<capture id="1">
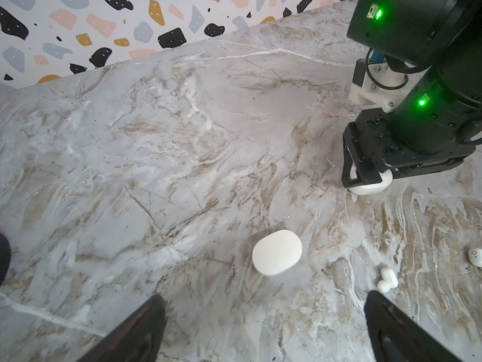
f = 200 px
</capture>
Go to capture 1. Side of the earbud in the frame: right.
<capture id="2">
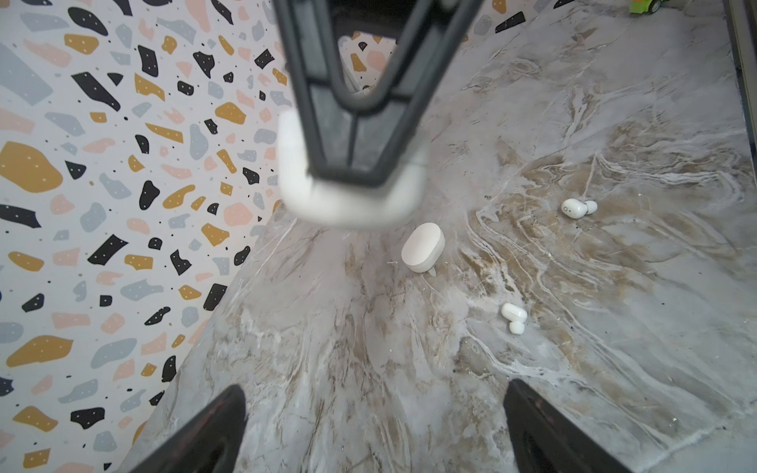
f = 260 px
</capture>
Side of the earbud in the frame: right.
